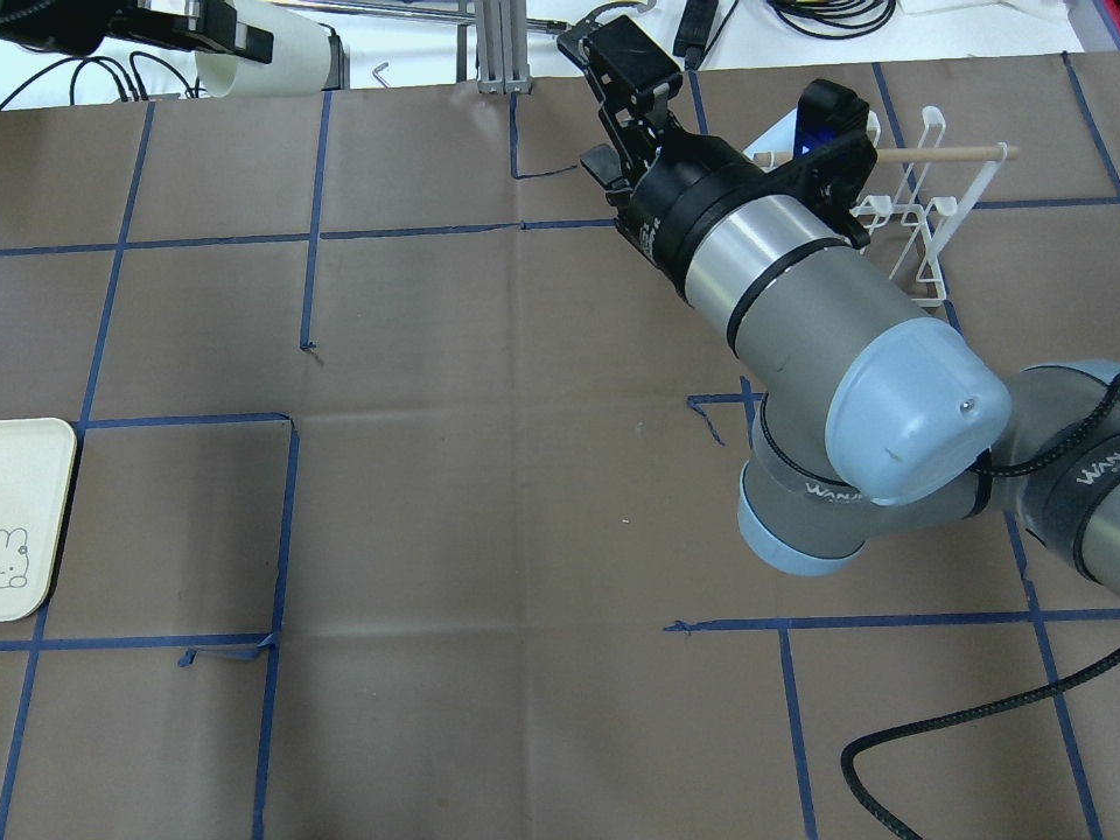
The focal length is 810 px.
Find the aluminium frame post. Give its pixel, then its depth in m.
(502, 26), 0.974 m
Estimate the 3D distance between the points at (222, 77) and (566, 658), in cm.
58.3
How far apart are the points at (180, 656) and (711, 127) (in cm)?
86.6
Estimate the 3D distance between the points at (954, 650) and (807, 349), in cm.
54.5
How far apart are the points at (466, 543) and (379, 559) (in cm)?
8.9
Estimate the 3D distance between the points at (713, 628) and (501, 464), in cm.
26.5
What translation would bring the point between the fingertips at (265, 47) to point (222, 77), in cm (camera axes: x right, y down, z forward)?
-4.5, 0.6, 3.9
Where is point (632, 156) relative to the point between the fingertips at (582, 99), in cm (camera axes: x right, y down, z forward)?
2.2, 5.9, -6.7
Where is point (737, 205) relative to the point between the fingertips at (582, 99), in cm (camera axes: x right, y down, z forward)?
6.6, 10.2, -12.3
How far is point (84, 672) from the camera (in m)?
0.797
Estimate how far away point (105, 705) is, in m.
0.776
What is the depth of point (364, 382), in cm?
90.8
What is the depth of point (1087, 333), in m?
0.885
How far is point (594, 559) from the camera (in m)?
0.812
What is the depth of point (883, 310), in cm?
35.6
